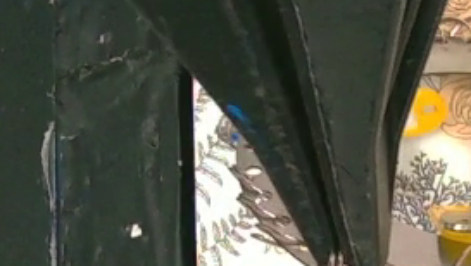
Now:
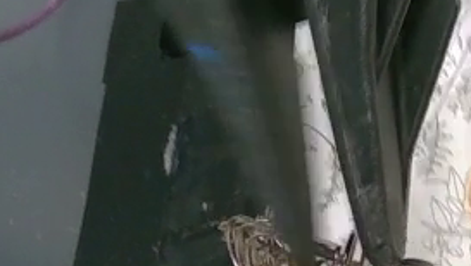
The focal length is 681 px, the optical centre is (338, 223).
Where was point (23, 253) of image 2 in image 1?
out of view
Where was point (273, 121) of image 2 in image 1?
moved
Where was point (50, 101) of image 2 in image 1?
out of view
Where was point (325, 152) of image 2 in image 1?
out of view
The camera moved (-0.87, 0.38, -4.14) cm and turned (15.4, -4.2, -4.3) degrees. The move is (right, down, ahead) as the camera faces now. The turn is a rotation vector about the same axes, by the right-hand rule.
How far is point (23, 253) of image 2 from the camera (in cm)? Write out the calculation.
In image 1: out of view, so can't triangulate
Depth ≈ 39.7 cm
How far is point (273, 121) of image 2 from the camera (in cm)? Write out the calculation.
In image 1: it moved, so can't triangulate
Depth ≈ 13.2 cm
